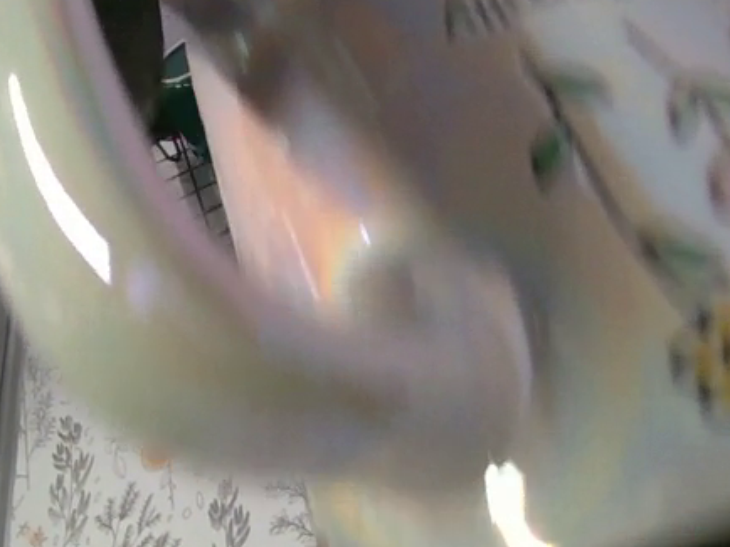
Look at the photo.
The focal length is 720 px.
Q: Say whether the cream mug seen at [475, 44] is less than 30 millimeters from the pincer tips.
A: no
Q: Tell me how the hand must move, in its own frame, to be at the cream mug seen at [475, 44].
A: 20 millimeters to the right / 56 millimeters up / 7 millimeters forward
